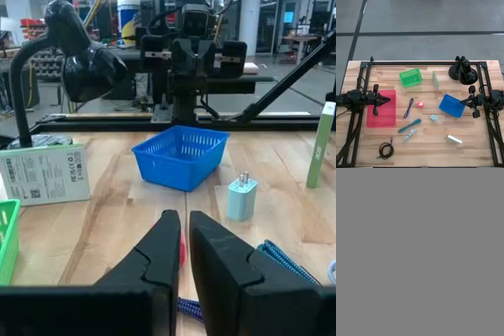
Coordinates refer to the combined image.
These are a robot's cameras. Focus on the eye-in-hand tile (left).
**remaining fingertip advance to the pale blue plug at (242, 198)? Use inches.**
10.0 in.

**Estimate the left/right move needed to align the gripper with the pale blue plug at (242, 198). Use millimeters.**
98 mm right.

